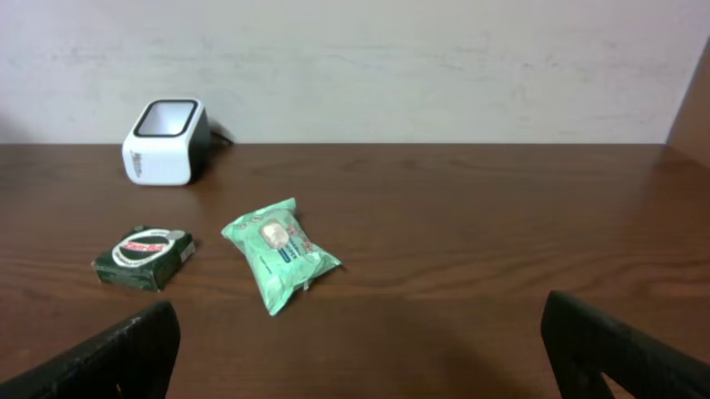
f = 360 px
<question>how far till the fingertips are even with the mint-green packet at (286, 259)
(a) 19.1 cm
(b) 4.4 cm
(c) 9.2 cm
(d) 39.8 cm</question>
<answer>a</answer>
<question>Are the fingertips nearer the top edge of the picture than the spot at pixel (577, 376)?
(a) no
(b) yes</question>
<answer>b</answer>
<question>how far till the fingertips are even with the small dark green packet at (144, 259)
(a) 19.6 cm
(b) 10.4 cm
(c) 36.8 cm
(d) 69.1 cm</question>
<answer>a</answer>
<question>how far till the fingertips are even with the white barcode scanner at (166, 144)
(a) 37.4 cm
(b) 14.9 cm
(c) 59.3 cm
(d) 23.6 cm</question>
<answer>a</answer>
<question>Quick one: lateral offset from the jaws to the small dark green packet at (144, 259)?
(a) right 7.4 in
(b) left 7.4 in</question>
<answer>b</answer>
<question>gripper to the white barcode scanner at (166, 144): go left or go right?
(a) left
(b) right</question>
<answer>a</answer>
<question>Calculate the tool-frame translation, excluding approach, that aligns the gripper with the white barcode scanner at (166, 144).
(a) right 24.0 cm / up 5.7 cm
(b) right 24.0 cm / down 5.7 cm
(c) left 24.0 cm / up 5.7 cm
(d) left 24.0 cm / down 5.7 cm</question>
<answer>d</answer>
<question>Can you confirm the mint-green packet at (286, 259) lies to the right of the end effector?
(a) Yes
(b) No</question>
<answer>b</answer>
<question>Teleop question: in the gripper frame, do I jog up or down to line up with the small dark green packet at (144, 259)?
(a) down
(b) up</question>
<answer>a</answer>
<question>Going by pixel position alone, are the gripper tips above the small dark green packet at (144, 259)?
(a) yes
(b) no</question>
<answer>b</answer>
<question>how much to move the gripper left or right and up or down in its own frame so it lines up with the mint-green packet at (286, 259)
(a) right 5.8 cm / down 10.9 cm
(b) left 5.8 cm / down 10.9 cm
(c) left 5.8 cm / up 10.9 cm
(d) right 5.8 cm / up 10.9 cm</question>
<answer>b</answer>
